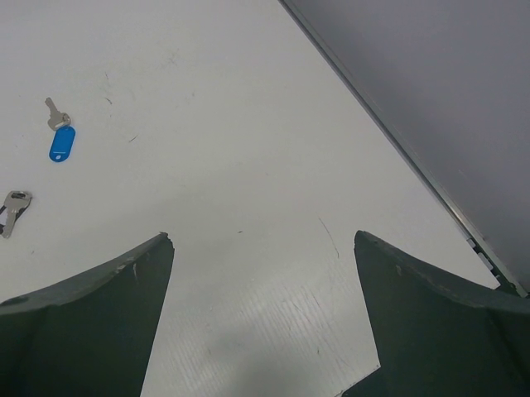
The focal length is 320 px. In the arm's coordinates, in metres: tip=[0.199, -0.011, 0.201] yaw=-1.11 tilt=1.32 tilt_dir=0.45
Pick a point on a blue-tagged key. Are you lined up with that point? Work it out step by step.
Blue-tagged key: pixel (60, 120)
Where the gripper would land if it went straight down: (255, 300)
Offset right in the picture ≈ -0.240 m
Offset up in the picture ≈ 0.206 m
Picture right, in the arm's axes = (cos(yaw), sin(yaw)) = (cos(-1.11), sin(-1.11)) = (0.445, -0.896)
Picture up, in the arm's axes = (-sin(yaw), cos(yaw)) = (0.896, 0.445)
Move = offset right × picture right + offset up × picture up = -0.240 × (0.445, -0.896) + 0.206 × (0.896, 0.445) = (0.078, 0.307) m
Goal = tip + move = (0.199, -0.011) + (0.078, 0.307) = (0.277, 0.296) m
Length of the move = √(0.078² + 0.307²) = 0.317 m
Lined up (within 0.02 m)? 0.317 ≥ 0.02, so no
